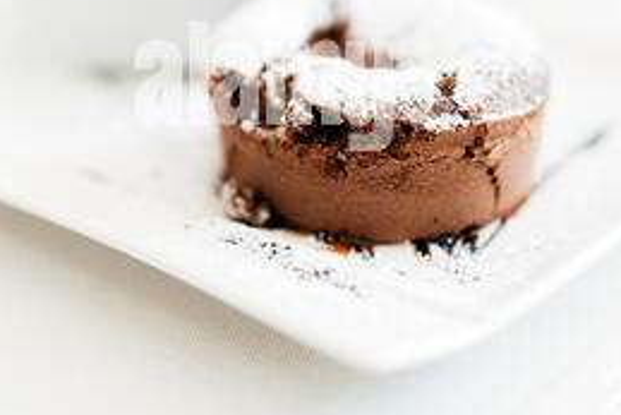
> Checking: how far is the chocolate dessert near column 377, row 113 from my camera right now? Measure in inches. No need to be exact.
Close to 13 inches.
